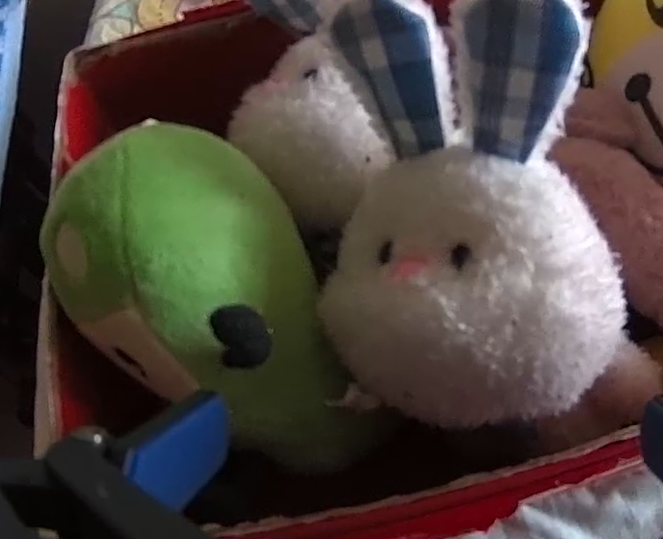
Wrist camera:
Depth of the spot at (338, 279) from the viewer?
Maybe 0.176 meters.
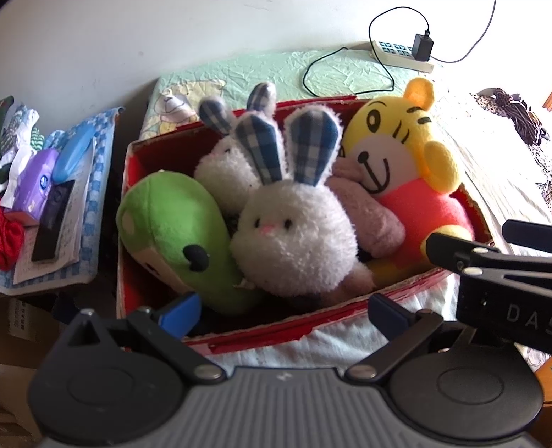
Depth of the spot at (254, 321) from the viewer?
Maybe 0.196 meters.
